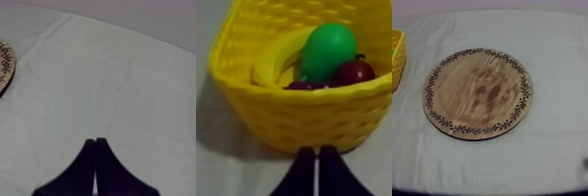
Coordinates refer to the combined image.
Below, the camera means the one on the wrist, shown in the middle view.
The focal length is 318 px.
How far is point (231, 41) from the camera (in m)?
0.332
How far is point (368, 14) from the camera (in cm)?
39.1
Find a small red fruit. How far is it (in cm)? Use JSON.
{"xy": [356, 70], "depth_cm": 34.2}
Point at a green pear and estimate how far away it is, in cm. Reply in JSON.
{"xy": [327, 50], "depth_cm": 35.8}
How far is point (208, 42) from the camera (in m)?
0.476
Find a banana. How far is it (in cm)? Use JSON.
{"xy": [280, 55], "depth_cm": 39.7}
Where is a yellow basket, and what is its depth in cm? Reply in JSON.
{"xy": [305, 112], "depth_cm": 24.3}
